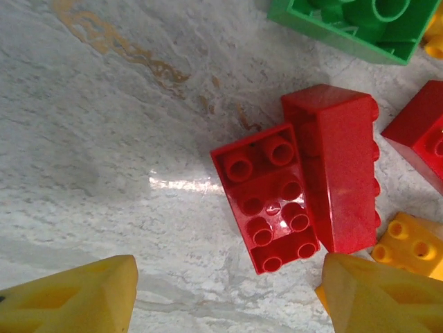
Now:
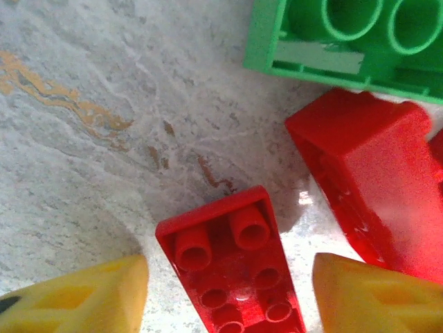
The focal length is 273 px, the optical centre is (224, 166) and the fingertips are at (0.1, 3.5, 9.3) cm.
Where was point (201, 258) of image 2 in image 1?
[243, 172]
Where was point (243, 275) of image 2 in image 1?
[273, 190]
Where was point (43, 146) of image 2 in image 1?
[125, 94]
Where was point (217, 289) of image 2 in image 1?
[255, 198]
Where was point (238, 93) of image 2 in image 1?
[267, 54]
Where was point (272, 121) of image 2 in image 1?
[292, 77]
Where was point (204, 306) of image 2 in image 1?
[243, 214]
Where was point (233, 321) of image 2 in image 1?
[266, 228]
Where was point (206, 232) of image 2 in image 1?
[246, 154]
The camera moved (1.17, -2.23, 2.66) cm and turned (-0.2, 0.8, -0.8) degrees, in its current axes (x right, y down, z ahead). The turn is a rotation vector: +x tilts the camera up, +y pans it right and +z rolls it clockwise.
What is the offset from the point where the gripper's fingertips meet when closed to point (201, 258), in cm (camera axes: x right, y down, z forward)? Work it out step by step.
Same point in image 1: (243, 172)
Lens distortion: small
Without the rotation = (243, 172) rotated by (0.2, -0.8, 0.8) degrees = (239, 171)
Shift in y = 171 - 258 = -87 px
Pixels from centre = 171 - 166 = 5 px
Depth = (focal length × move down - pixels from centre × move ahead) / shift = (273 × (-2.23) - 5 × 2.66) / (-87) = (-608.79 - 13.3) / (-87) = -622.09 / (-87) = 7.2 cm
Right of the camera = (x - centre x) × depth / focal length = (201 - 224) × 7.2 / 273 = -0.6 cm
Down from the camera = (y - centre y) × depth / focal length = (258 - 166) × 7.2 / 273 = 2.4 cm
From the fingertips = (right, down, depth) - fingertips = (-0.6, 2.4, 7.2) - (0.1, 3.5, 9.3) = (-0.7, -1.1, -2.1) cm
Between the fingers? no
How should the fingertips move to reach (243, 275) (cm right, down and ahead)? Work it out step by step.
Same point in image 1: (273, 190)
Lens distortion: small
Without the rotation = (273, 190) rotated by (0.2, -0.8, 0.8) degrees = (269, 190)
Shift in y = 190 - 275 = -85 px
Pixels from centre = 190 - 166 = 24 px
Depth = (focal length × move down - pixels from centre × move ahead) / shift = (273 × (-2.23) - 24 × 2.66) / (-85) = (-608.79 - 63.84) / (-85) = -672.63 / (-85) = 7.9 cm
Right of the camera = (x - centre x) × depth / focal length = (243 - 224) × 7.9 / 273 = 0.5 cm
Down from the camera = (y - centre y) × depth / focal length = (275 - 166) × 7.9 / 273 = 3.2 cm
From the fingertips = (right, down, depth) - fingertips = (0.5, 3.2, 7.9) - (0.1, 3.5, 9.3) = (0.4, -0.3, -1.4) cm
Between the fingers? yes
